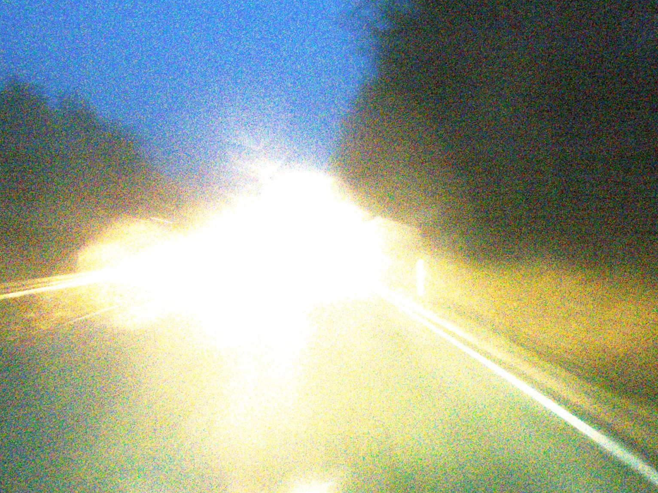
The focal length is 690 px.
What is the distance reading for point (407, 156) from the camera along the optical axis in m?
38.2

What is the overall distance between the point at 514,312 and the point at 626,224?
118 inches

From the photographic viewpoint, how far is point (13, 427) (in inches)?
233

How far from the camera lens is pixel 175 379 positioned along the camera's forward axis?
788 cm

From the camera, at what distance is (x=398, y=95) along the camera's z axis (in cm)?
3887

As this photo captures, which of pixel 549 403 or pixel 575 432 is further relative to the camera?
pixel 549 403

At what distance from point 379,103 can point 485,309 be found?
27343 mm

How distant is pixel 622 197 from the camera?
55.7 feet

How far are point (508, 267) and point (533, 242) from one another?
1432mm

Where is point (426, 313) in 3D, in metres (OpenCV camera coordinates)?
(2.24, 1.47, 15.94)

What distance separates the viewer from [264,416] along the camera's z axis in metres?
6.42

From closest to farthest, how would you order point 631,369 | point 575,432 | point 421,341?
point 575,432
point 631,369
point 421,341

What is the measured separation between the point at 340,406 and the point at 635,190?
1098 centimetres

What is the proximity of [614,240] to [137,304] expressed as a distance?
11316mm

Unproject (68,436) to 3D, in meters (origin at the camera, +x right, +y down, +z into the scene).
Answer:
(-2.09, 1.45, 5.60)

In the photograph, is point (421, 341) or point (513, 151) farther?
point (513, 151)

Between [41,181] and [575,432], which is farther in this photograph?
[41,181]

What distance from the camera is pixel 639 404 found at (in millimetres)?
6055

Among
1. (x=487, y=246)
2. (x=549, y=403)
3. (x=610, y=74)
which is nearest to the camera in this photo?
(x=549, y=403)

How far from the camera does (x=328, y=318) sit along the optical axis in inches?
550

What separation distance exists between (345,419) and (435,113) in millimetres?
31085

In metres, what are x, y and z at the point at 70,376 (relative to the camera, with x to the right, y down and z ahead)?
(-3.03, 1.45, 8.21)

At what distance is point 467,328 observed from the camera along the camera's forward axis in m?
12.2
